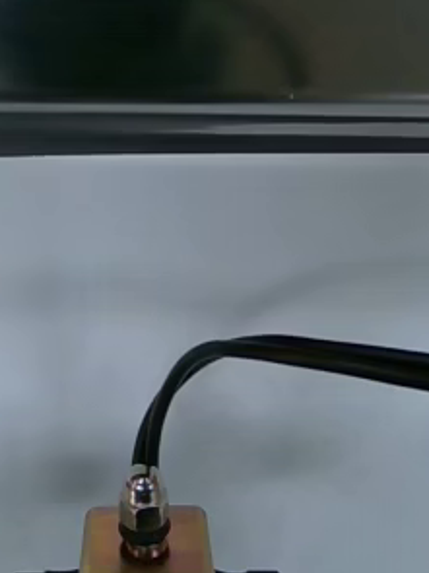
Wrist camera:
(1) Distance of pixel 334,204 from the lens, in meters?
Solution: 0.103 meters
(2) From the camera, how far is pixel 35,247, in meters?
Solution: 0.098 meters
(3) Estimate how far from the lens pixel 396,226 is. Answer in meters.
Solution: 0.106 meters
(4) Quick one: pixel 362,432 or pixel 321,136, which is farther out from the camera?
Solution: Pixel 362,432
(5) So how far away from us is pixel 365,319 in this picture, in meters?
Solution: 0.112 meters
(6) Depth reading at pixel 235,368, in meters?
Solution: 0.111 meters
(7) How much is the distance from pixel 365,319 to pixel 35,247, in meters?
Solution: 0.048 meters
